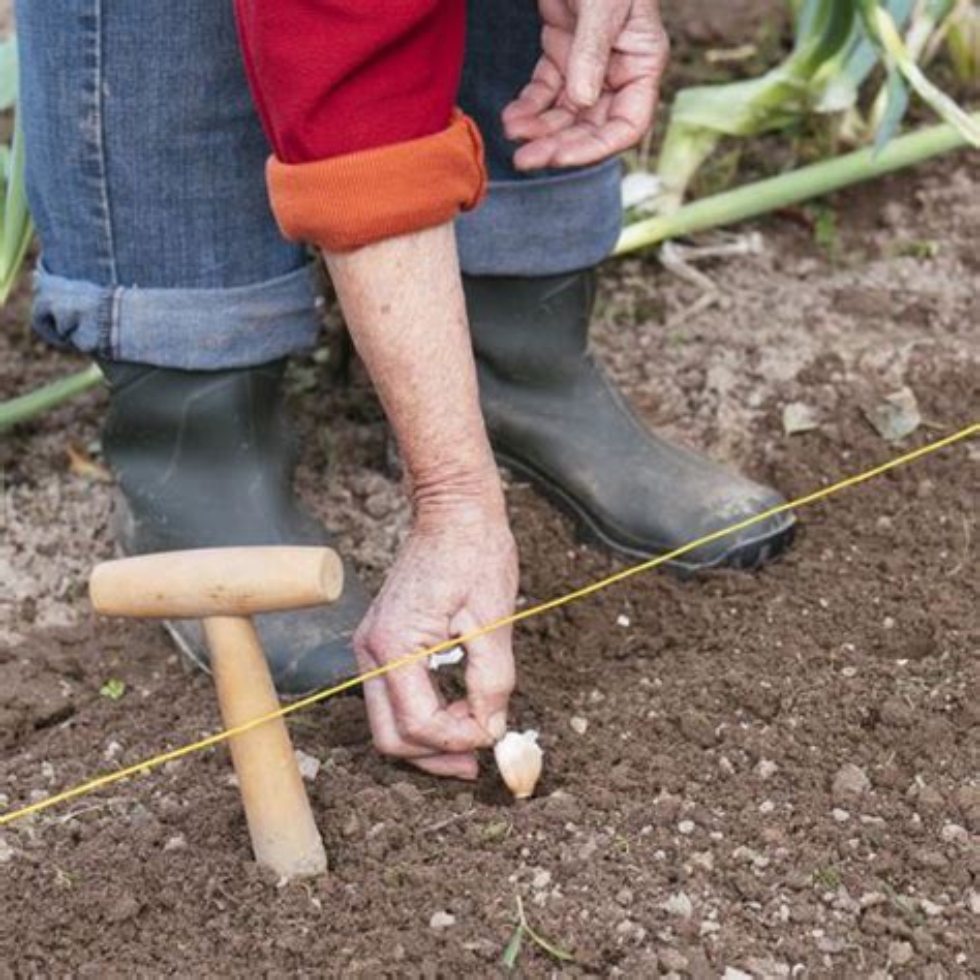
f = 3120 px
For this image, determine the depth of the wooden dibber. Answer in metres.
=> 1.74
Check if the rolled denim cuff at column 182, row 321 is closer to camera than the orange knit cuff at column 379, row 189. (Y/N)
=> N
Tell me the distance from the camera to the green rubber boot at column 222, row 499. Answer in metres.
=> 2.04
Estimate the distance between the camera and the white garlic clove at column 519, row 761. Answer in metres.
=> 1.85
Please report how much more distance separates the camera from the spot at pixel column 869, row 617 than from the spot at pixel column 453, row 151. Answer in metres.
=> 0.31
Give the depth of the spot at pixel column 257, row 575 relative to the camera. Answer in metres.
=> 1.69
